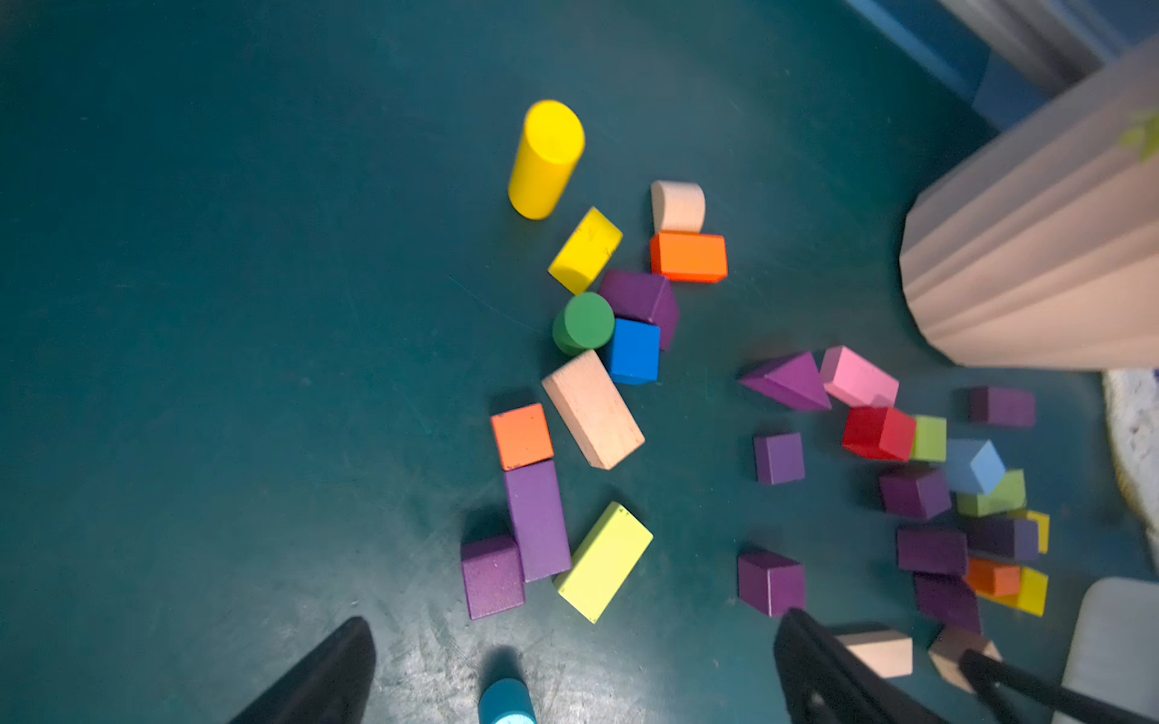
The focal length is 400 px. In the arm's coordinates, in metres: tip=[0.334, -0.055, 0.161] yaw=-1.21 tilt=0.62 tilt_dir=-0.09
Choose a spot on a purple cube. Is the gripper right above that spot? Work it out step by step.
Purple cube: pixel (492, 577)
Spot straight below the gripper: (495, 507)
Offset right in the picture ≈ -0.004 m
Offset up in the picture ≈ -0.027 m
Picture right, in the arm's axes = (cos(yaw), sin(yaw)) = (cos(-1.21), sin(-1.21)) = (0.353, -0.936)
Picture up, in the arm's axes = (-sin(yaw), cos(yaw)) = (0.936, 0.353)
Move = offset right · picture right + offset up · picture up = -0.004 · (0.353, -0.936) + (-0.027) · (0.936, 0.353) = (-0.027, -0.006) m
Goal = tip + move = (0.334, -0.055) + (-0.027, -0.006) = (0.307, -0.061) m
Distance to move = √((-0.027)² + (-0.006)²) = 0.028 m
Lined up (within 0.02 m)? 0.028 ≥ 0.02, so no
